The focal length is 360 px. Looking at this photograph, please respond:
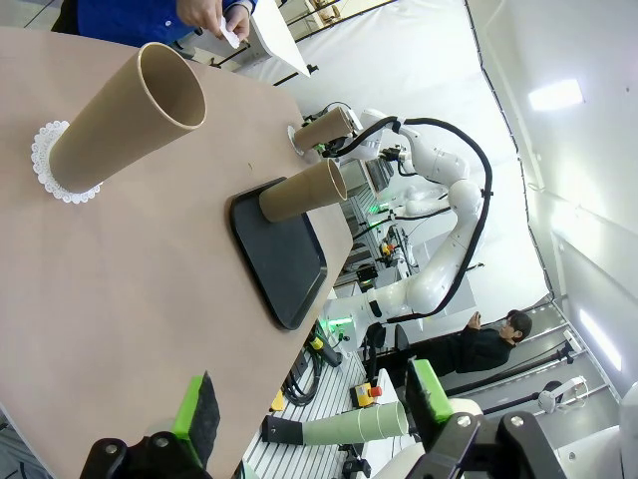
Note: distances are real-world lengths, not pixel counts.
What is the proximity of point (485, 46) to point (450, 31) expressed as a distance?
42.10 inches

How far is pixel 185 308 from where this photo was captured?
1.389 feet

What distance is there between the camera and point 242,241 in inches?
22.60

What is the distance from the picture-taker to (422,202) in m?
2.80

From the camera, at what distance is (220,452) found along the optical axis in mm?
380

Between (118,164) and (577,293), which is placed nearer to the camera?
(118,164)

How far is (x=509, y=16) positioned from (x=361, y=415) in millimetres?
3612

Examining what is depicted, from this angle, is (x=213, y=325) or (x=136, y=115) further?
(x=213, y=325)

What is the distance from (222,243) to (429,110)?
3056 mm

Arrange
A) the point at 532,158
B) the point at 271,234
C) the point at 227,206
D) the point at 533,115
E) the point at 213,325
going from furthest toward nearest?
1. the point at 532,158
2. the point at 533,115
3. the point at 271,234
4. the point at 227,206
5. the point at 213,325

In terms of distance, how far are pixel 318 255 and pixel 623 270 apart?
283.4cm

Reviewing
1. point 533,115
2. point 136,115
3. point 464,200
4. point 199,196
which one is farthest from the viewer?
point 533,115

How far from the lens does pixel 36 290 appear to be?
24.5 centimetres

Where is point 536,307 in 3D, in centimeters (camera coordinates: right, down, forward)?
(271.5, 75.0, 378.4)

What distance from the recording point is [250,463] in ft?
2.01

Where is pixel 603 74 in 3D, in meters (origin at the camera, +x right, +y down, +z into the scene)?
(1.977, -1.169, 1.679)

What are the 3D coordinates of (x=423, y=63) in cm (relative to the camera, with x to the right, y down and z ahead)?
(97.7, -162.8, 284.8)

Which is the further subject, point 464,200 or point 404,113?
point 404,113

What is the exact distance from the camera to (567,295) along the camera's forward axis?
3.57m

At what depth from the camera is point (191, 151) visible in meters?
0.54

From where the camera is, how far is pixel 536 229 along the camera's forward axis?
3827 millimetres

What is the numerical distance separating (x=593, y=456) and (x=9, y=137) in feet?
9.88

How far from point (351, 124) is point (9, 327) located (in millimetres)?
1006
